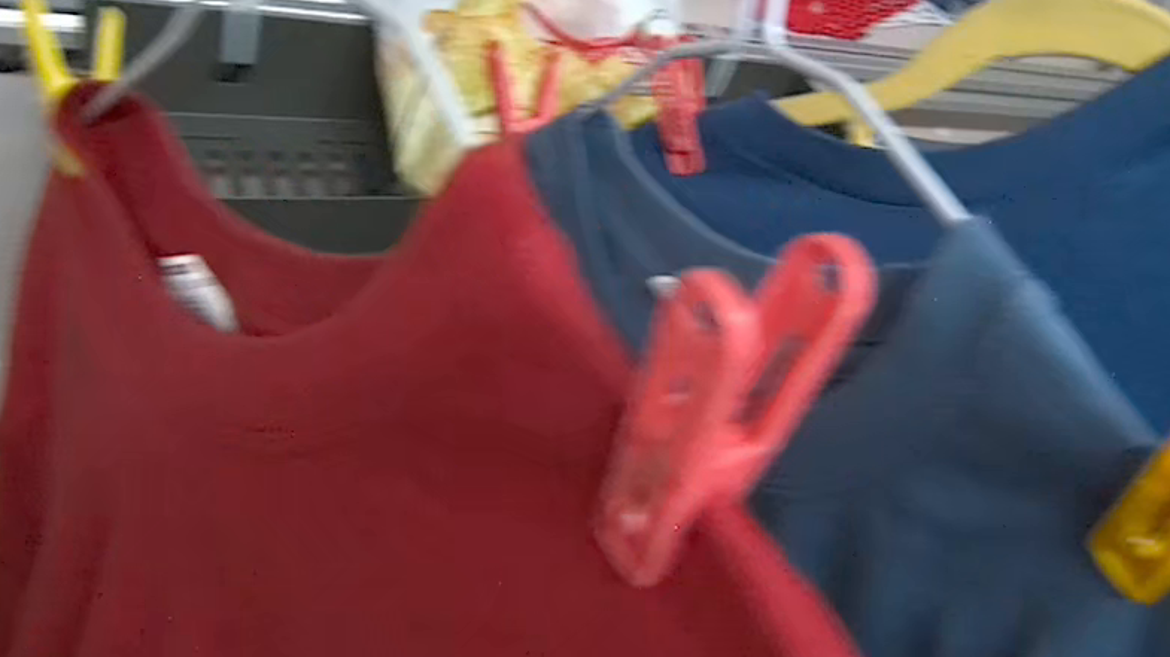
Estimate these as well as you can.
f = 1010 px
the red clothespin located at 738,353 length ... 54 mm
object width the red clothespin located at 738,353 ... 23 mm
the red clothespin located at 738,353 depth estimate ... 120 mm
